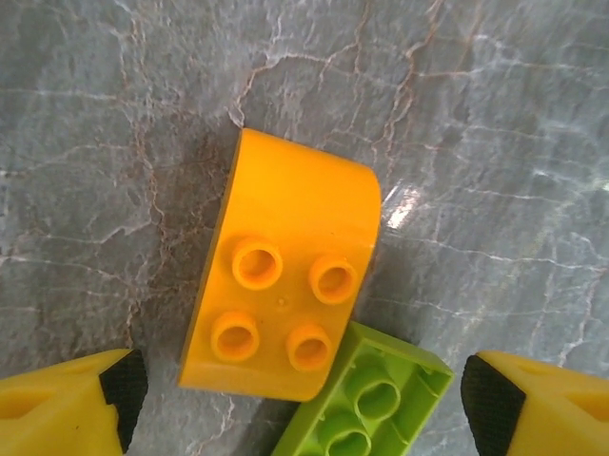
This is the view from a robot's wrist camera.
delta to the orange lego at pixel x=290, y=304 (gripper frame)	Left 0.3 cm, up 2.4 cm, back 0.5 cm.
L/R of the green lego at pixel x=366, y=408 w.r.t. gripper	Right.
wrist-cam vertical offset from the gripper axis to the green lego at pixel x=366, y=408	Down 1.6 cm.
